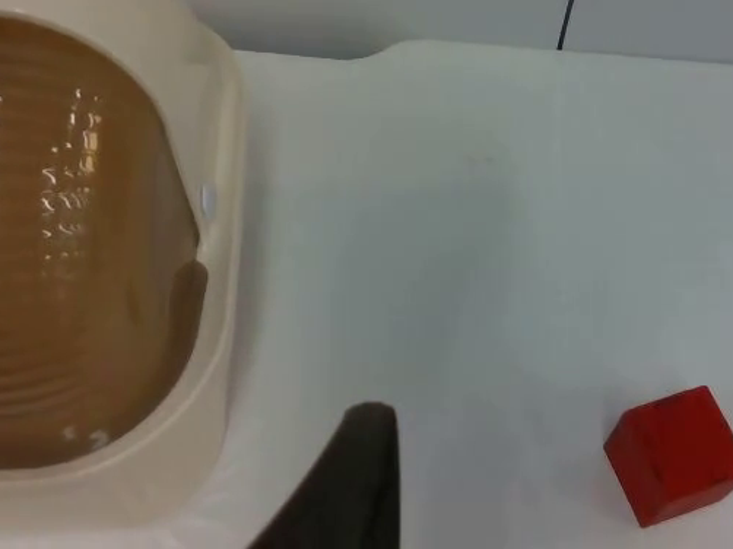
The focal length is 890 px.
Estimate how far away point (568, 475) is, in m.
0.496
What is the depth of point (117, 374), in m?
0.352
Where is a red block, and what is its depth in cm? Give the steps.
Location: (676, 454)
Edges: (620, 481), (730, 428)
Apparent size = √((730 − 620)² + (481 − 428)²) = 122 px
True size ≈ 6.7 cm
Distance = focal length × true size / apparent size = 890 × 6.7 / 122 = 48.9 cm
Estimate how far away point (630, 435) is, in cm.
46.6
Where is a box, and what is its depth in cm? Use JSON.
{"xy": [221, 286], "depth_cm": 39.0}
